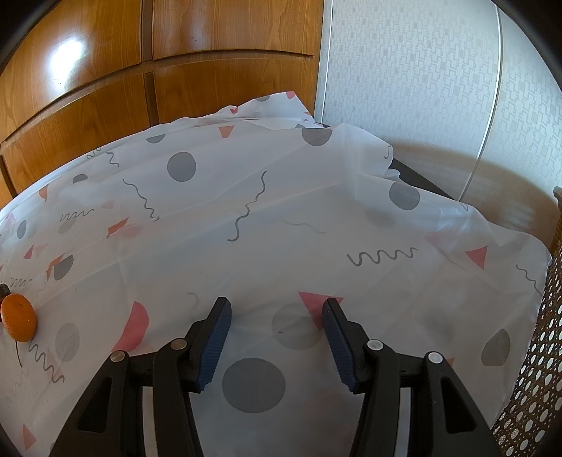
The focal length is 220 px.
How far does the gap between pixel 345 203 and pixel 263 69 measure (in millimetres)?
371

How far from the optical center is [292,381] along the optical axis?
0.091 meters

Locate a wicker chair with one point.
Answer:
[541, 351]

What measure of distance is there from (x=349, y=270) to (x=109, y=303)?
169 millimetres

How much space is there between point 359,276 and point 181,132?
284 mm

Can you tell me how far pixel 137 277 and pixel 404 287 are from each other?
0.617 feet

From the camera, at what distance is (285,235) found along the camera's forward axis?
0.164m

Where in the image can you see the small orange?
(18,317)

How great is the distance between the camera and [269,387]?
3.49 inches

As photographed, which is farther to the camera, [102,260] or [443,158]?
[443,158]

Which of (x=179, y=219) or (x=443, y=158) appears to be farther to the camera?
(x=443, y=158)

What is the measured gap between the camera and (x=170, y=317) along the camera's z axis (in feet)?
0.368

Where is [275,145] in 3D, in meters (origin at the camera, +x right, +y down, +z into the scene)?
(0.000, -0.092, 0.185)

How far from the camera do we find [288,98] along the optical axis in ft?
0.994

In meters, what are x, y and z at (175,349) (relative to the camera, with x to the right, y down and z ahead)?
(-0.038, 0.040, 0.070)

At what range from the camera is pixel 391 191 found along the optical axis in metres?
0.173

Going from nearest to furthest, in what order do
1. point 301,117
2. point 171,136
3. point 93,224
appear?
point 93,224 < point 171,136 < point 301,117

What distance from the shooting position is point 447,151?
251mm

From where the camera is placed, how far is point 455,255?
5.88 inches
